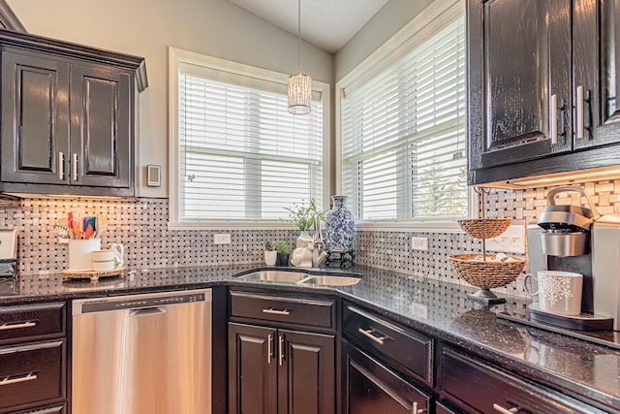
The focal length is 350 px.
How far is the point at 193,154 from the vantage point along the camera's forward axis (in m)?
2.61

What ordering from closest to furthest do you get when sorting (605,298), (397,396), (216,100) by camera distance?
(605,298), (397,396), (216,100)

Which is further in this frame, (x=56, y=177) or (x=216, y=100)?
(x=216, y=100)

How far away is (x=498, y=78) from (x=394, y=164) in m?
1.15

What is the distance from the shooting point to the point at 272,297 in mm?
1890

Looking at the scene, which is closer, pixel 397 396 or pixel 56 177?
pixel 397 396

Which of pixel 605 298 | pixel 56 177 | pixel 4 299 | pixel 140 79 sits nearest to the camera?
pixel 605 298

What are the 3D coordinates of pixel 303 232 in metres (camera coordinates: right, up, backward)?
(-0.05, -0.19, -2.68)

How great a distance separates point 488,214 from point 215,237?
71.6 inches

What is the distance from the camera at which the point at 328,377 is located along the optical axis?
1.73 metres

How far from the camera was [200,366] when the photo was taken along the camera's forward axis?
6.29 ft

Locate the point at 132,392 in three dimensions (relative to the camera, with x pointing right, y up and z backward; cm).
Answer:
(-89, -93, -176)

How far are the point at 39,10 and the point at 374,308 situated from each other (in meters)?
2.65

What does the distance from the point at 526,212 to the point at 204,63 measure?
2328 millimetres

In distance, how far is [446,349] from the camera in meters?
1.09

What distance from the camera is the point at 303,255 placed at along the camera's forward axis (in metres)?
2.56

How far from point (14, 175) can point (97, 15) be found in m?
1.22

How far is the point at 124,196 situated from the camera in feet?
6.82

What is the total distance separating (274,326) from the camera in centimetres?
188

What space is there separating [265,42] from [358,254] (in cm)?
187

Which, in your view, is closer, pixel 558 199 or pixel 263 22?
pixel 558 199

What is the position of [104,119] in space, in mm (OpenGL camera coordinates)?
(-1191, 504, -2021)

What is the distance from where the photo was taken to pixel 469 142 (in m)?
1.42
